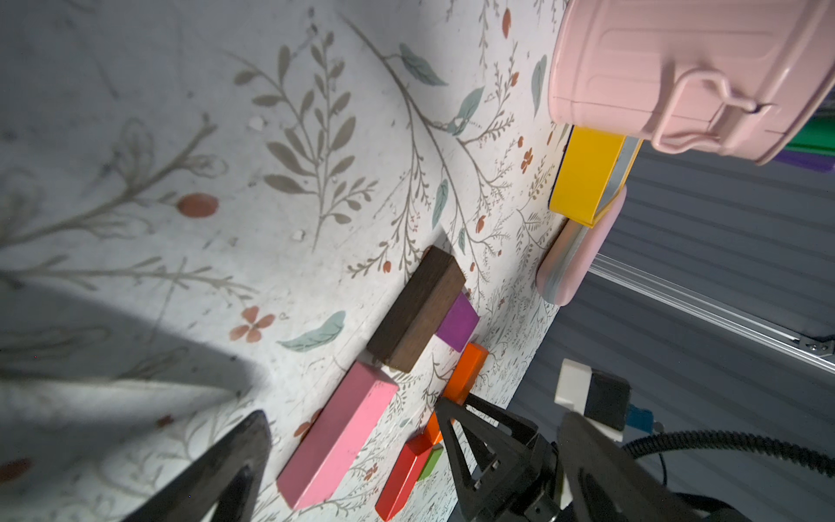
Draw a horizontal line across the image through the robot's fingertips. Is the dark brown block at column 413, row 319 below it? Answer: No.
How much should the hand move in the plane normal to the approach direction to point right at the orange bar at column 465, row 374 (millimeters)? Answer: Right 43 mm, then down 112 mm.
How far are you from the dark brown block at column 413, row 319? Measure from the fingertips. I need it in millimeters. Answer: 51 mm.
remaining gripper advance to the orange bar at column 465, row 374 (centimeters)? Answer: 12.6 cm.
